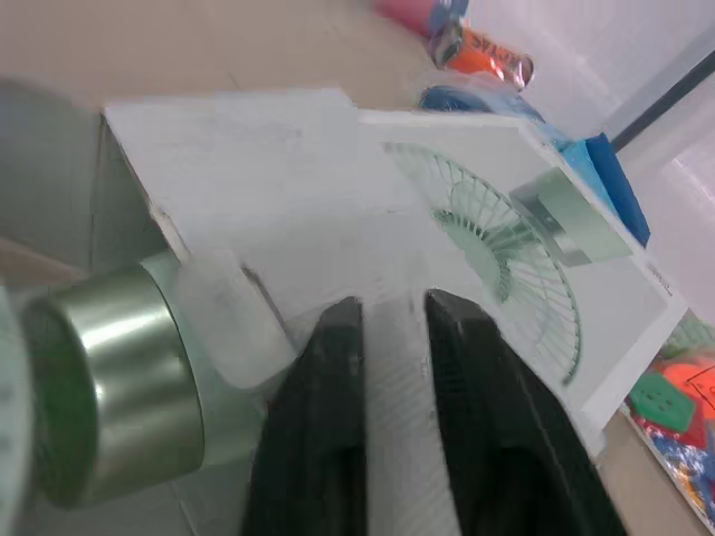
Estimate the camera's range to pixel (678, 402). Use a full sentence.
From the lens, pixel (678, 402) is about 292 millimeters away.
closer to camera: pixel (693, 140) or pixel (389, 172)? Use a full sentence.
In this photo, of pixel (693, 140) and pixel (389, 172), the one closer to the camera is pixel (389, 172).
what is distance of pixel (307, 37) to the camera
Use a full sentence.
Along the camera's viewing axis, pixel (307, 37) is 376 millimeters out.
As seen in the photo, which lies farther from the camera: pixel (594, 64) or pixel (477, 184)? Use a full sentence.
Of pixel (594, 64) and pixel (477, 184), the camera is farther from pixel (594, 64).
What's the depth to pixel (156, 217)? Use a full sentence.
The range from the camera to pixel (156, 217) is 103 millimeters.
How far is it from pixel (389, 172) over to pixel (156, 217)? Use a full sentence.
The direct distance between pixel (389, 172) and pixel (156, 217) works out to 84 millimeters.
